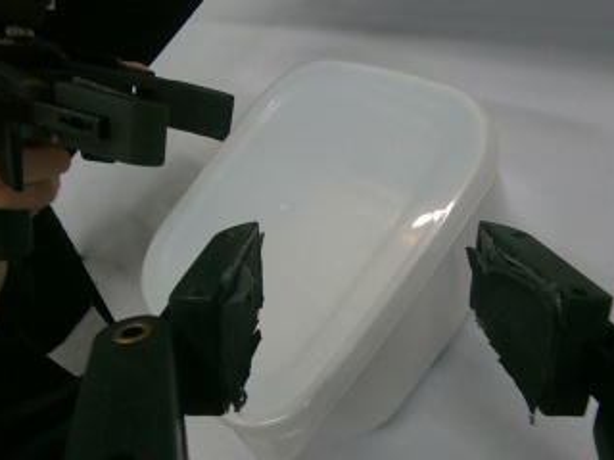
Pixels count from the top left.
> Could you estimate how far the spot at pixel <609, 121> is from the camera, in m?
0.161
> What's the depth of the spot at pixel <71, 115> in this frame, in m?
0.148
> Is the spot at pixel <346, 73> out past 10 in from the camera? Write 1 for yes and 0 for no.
0
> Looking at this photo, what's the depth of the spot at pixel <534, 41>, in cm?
19.8
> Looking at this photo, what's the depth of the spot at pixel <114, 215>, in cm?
35.1
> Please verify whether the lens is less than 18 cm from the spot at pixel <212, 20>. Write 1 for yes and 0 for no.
0
